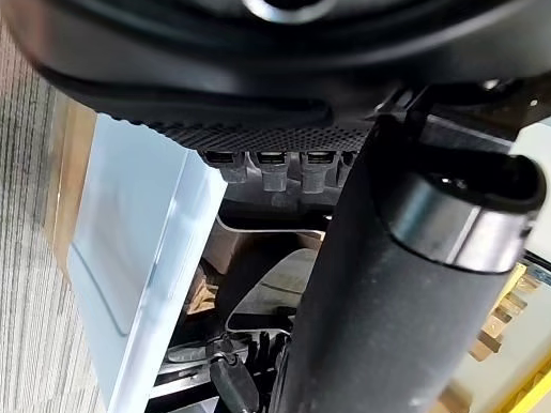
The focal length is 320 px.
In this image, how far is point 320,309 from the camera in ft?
0.215

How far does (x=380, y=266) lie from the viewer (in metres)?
0.054

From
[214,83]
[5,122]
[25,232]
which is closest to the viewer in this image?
[214,83]

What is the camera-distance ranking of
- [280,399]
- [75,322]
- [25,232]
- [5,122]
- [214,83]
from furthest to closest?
[75,322], [25,232], [5,122], [280,399], [214,83]

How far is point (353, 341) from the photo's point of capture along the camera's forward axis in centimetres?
6.1

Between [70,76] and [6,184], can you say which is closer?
[70,76]

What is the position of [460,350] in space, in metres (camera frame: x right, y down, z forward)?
(0.035, 0.027, 0.059)

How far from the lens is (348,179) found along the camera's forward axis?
0.201ft

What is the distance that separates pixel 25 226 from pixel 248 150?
2.185ft

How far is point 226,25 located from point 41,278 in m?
0.791

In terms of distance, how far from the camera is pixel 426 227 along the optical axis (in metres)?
0.049

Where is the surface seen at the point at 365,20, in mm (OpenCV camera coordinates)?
(12, -24, 42)

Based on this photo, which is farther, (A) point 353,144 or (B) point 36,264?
(B) point 36,264

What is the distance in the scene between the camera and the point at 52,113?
54.4cm

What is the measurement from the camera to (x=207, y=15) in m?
0.045

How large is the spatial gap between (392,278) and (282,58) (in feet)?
0.128

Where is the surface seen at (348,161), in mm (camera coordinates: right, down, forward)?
(28, -17, 122)

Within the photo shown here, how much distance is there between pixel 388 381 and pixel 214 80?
0.209 feet

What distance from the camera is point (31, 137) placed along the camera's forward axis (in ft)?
1.791

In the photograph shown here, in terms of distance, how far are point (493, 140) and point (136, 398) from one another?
312 mm

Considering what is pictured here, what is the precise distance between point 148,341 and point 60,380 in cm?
79.7

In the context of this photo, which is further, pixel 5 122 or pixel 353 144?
pixel 5 122

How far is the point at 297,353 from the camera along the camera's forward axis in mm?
73
